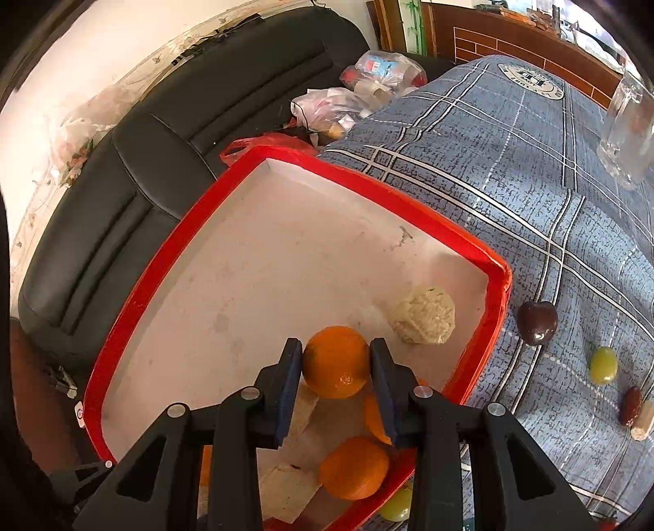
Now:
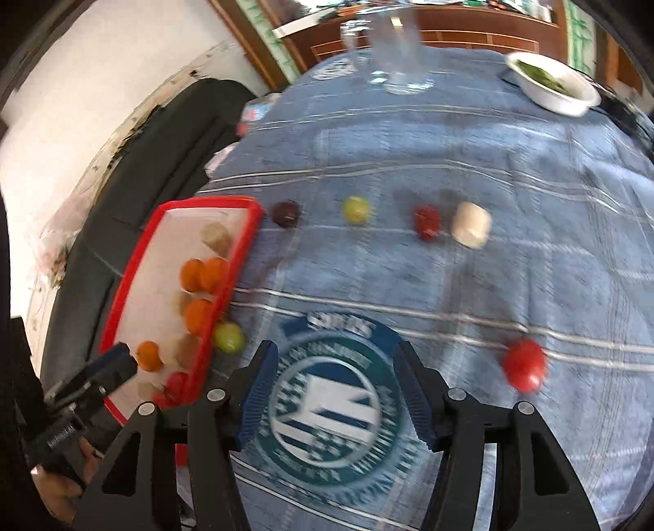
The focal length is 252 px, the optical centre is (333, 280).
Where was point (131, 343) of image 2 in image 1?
[151, 383]
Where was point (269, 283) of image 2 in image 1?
hidden
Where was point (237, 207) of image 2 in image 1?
[447, 245]
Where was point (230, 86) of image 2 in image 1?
[347, 27]
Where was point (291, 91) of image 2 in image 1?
[479, 74]
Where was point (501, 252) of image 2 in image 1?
out of view
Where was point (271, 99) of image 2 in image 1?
[399, 60]
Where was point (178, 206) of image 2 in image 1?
[297, 162]
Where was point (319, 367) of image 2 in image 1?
out of view
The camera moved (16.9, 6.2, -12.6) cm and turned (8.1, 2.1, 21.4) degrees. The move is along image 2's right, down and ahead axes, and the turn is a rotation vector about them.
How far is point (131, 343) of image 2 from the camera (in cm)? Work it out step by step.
Match in image 1: (151, 383)
Lens distortion: too large to triangulate
Depth by eye ≈ 25.2 cm
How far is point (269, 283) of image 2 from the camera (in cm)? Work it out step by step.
Match in image 1: hidden, so can't triangulate
Depth by eye ≈ 22.7 cm
